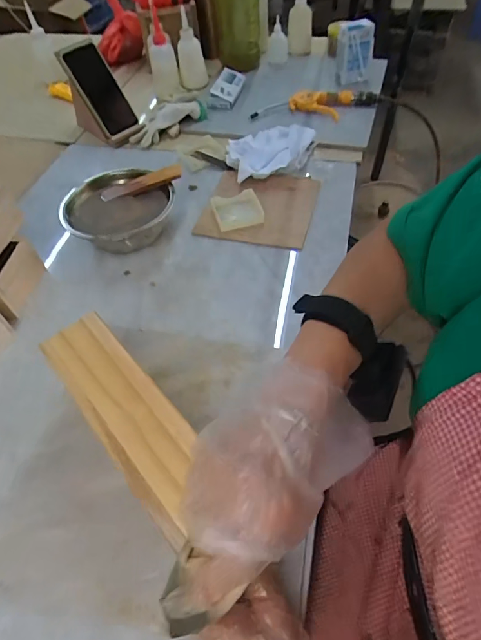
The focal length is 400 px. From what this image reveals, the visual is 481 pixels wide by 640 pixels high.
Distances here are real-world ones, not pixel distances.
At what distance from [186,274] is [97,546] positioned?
365 millimetres

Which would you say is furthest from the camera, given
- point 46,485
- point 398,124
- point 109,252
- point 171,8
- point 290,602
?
point 398,124

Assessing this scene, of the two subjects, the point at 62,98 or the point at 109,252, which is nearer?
the point at 109,252

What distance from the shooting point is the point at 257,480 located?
236 millimetres

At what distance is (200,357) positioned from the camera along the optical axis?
50.1 centimetres

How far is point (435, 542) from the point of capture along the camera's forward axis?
26.9 cm

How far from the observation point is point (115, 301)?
23.19 inches

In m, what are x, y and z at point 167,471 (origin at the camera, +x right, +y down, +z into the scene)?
(-0.057, 0.120, 0.319)

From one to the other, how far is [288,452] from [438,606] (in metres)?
0.149

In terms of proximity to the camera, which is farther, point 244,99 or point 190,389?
point 244,99

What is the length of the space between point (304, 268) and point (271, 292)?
0.202 ft

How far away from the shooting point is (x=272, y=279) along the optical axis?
0.594 m

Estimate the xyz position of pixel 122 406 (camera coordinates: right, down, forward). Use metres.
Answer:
(-0.103, 0.076, 0.352)

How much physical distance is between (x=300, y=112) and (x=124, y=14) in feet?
2.020

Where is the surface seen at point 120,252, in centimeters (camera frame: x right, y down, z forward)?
(-19.1, -10.8, 63.9)

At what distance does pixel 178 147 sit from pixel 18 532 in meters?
0.736

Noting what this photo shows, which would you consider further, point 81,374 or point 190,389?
point 190,389

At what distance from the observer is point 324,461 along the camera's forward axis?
260 mm

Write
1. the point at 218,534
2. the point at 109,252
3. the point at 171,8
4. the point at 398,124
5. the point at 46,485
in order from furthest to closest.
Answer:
the point at 398,124 → the point at 171,8 → the point at 109,252 → the point at 46,485 → the point at 218,534

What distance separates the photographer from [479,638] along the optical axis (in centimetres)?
22.6

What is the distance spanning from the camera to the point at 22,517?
398 millimetres

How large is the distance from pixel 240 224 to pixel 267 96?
56.7 cm

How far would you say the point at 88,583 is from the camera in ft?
1.190
